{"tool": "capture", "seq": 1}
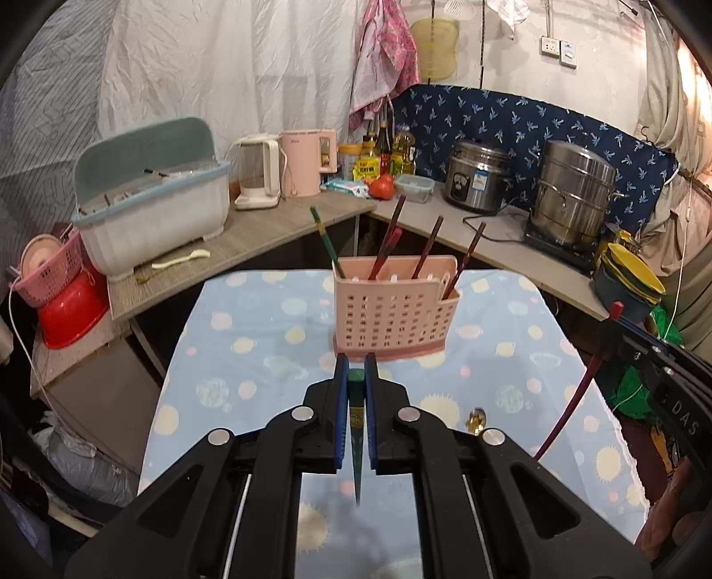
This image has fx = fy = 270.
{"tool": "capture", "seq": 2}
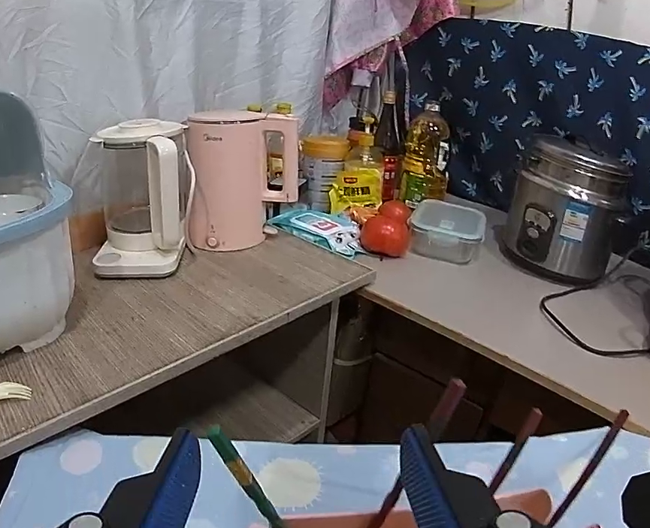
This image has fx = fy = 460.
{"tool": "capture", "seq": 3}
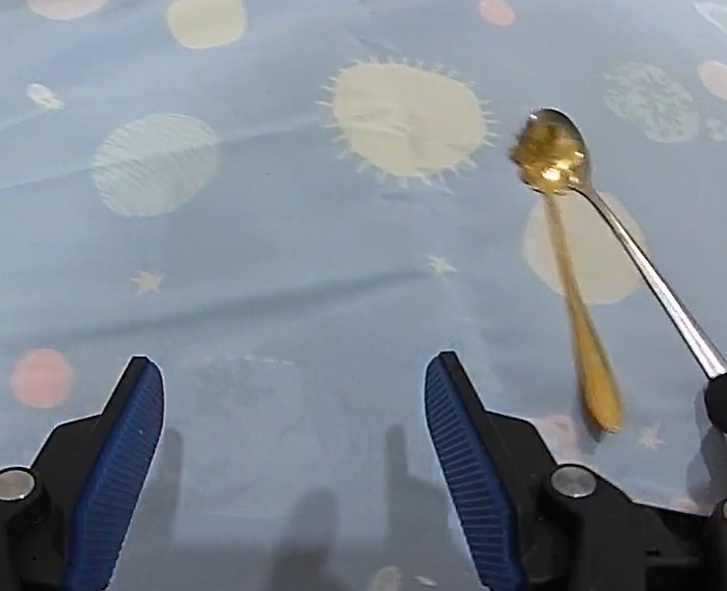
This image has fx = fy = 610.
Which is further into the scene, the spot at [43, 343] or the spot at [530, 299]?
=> the spot at [530, 299]
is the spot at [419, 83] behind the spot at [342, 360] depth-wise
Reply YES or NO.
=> YES
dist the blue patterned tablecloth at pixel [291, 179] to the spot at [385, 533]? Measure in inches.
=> 4.8 inches
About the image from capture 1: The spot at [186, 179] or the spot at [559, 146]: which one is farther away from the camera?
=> the spot at [559, 146]
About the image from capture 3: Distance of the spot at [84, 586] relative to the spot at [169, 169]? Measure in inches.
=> 6.4 inches
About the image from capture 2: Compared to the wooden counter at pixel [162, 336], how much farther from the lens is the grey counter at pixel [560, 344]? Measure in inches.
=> 4.0 inches
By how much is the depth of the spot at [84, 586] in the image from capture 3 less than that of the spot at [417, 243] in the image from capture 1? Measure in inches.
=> 33.3 inches
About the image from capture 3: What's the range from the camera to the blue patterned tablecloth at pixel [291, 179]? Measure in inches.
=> 8.1 inches
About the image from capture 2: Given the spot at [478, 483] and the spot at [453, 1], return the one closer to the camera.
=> the spot at [478, 483]
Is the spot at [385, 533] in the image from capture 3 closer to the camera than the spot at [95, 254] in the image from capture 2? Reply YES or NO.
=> YES
